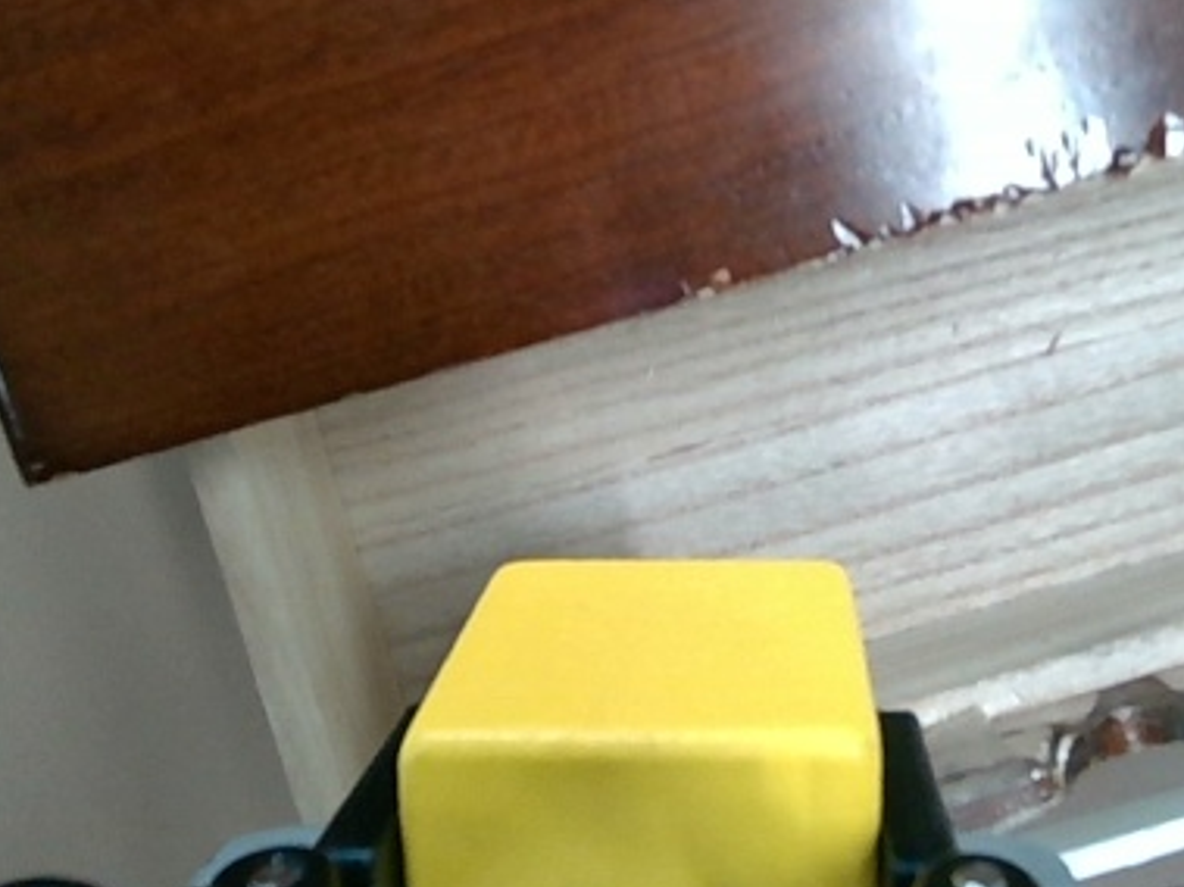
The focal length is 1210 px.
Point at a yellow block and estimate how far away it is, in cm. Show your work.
Location: (638, 760)
Endpoints: (404, 821), (879, 821)
Size in pixels = 879 - 404 = 475 px
Real size ≈ 4.9 cm
Depth = focal length * real size / size in pixels = 1210 * 4.9 / 475 = 12.5 cm
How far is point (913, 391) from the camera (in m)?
0.29
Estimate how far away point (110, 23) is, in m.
0.19
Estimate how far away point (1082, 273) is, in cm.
28.8
